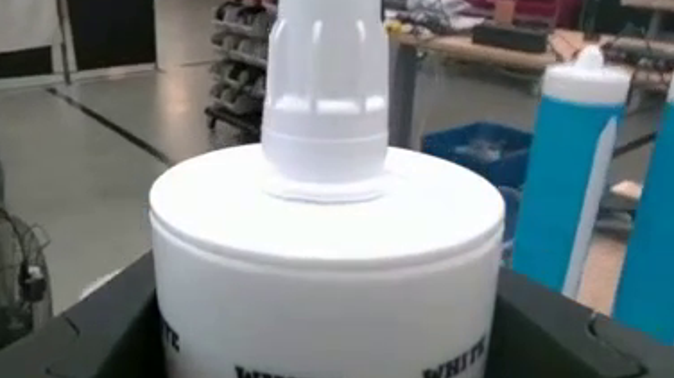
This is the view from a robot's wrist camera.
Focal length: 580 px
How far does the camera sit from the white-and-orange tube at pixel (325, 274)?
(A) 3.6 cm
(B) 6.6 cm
(B) 6.6 cm

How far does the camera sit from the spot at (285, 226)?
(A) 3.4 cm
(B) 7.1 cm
(B) 7.1 cm

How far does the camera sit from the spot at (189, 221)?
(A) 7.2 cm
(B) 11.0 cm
(A) 7.2 cm

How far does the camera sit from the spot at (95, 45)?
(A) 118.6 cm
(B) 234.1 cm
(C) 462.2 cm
(C) 462.2 cm

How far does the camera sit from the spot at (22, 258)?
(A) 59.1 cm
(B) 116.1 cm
(B) 116.1 cm

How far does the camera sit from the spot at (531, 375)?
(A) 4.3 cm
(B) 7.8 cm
(B) 7.8 cm

